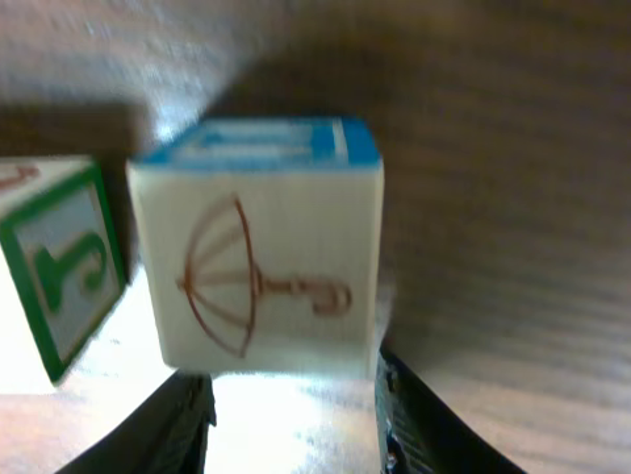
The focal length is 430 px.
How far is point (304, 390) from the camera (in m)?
0.099
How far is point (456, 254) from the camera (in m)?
0.082
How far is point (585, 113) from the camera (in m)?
0.070
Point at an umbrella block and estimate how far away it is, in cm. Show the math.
Pixel: (257, 191)
Edge pixels: (141, 247), (377, 247)
Size in the image = 377 − 141 = 236 px
Actual size ≈ 2.9 cm
Depth = focal length × actual size / size in the image = 430 × 2.9 / 236 = 5.3 cm
